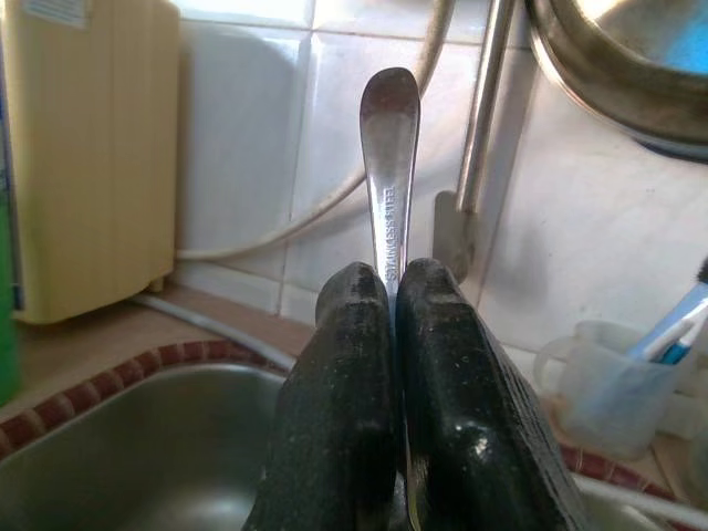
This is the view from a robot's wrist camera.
The distance between the lens and the spoon seen at (389, 176) is 4.4 inches.
The Euclidean distance from pixel (79, 165) to the spoon seen at (389, 176) measures 12.0 inches.
A straight line from pixel (446, 363) to pixel (75, 346) would be 14.3 inches long.
When pixel (446, 363) and pixel (116, 141) are compared by camera distance, the farther is pixel (116, 141).
In this photo, of pixel (75, 346) and pixel (55, 398), the one closer to the camera is pixel (55, 398).
Seen from the camera, pixel (615, 426) lies at a depth of 12.2 inches.
The image puts pixel (589, 95) at a depth of 12.1 inches.
